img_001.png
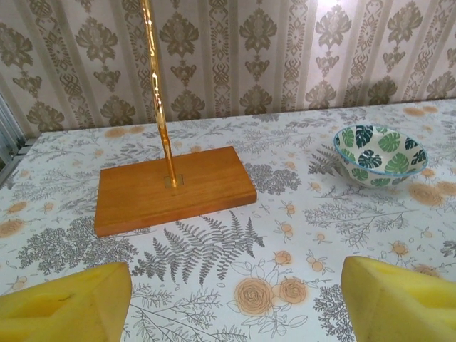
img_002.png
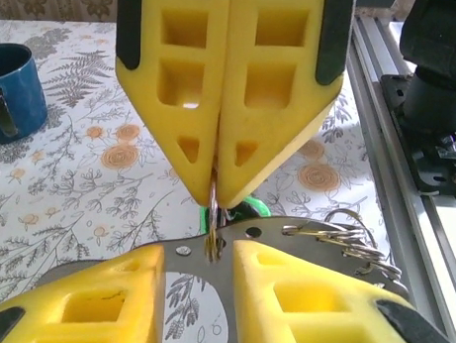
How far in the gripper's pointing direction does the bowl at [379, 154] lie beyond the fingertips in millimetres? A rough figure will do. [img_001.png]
336 mm
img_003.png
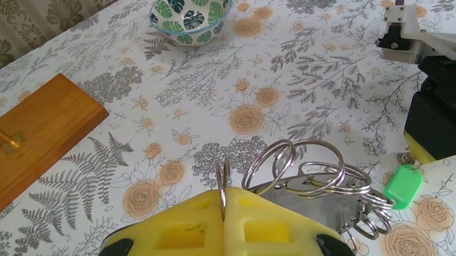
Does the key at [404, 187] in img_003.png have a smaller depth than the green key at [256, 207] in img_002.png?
no
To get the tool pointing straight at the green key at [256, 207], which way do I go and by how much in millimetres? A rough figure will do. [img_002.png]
right by 17 mm and up by 1 mm
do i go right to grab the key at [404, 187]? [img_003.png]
yes
